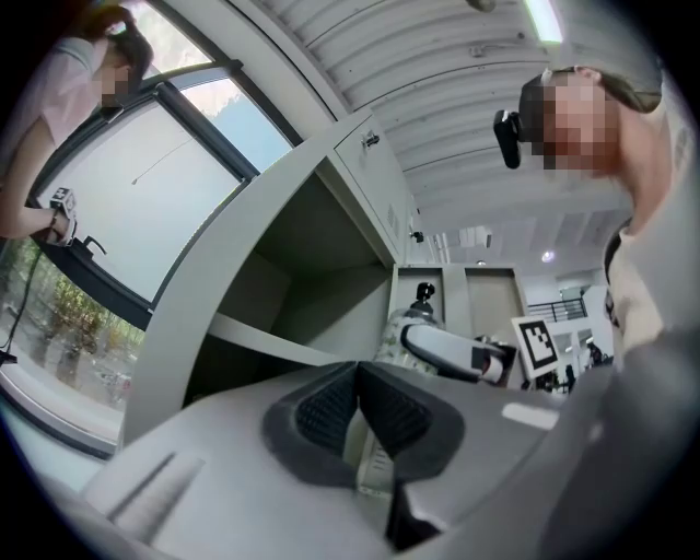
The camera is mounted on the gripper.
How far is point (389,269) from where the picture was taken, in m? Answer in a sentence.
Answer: Point (389,269) lies at roughly 0.357 m from the camera.
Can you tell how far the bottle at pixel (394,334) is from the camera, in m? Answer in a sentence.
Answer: The z-distance from the camera to the bottle at pixel (394,334) is 0.154 m.
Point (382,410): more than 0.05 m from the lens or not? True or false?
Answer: True.
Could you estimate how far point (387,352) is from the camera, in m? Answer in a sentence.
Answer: Along the camera's viewing axis, point (387,352) is 0.146 m out.
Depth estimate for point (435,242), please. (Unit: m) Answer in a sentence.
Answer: Measured from the camera, point (435,242) is 4.478 m away.
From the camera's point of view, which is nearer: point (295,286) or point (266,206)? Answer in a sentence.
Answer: In this photo, of point (295,286) and point (266,206), the one closer to the camera is point (266,206).
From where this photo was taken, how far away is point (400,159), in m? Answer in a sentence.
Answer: The camera's distance to point (400,159) comes out to 1.283 m.
